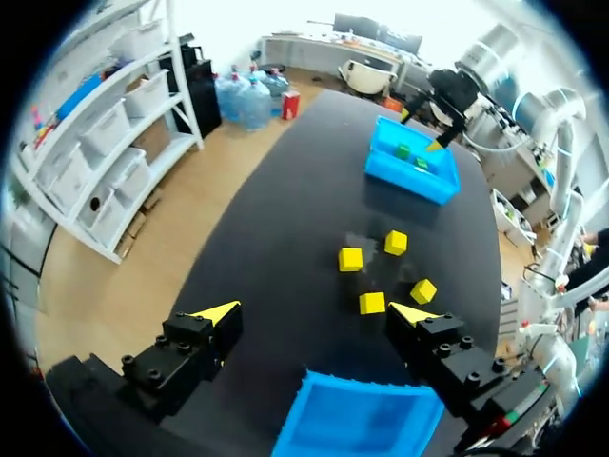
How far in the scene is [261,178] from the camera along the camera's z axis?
0.389 meters

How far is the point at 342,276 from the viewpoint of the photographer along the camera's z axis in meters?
0.319

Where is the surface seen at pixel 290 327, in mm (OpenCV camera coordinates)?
(-34, 141, 272)

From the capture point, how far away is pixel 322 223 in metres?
0.358

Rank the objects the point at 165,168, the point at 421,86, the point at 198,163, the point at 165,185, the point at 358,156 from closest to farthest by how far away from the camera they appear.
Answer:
the point at 358,156 < the point at 165,168 < the point at 165,185 < the point at 198,163 < the point at 421,86

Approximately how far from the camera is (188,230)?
42.33 inches

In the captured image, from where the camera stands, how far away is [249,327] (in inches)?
10.41

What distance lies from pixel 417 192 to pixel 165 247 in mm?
1320

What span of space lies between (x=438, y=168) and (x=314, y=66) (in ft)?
9.636

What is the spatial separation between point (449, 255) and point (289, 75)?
9.919ft

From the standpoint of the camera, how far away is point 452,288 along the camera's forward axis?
32.9 cm

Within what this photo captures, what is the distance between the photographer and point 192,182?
1236 mm

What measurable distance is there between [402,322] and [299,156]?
413 millimetres

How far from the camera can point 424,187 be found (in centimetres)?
39.3

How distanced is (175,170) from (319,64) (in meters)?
2.510

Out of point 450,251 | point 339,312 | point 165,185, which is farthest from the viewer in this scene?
point 165,185

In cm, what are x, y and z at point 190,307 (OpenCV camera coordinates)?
(-19.5, 11.8, 26.0)

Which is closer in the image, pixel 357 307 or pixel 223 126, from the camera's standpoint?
pixel 357 307

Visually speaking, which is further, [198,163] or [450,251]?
[198,163]

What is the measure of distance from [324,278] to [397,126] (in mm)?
424

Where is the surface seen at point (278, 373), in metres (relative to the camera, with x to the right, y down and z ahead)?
(-0.052, 0.206, 0.237)

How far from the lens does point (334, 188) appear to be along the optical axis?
40.0cm
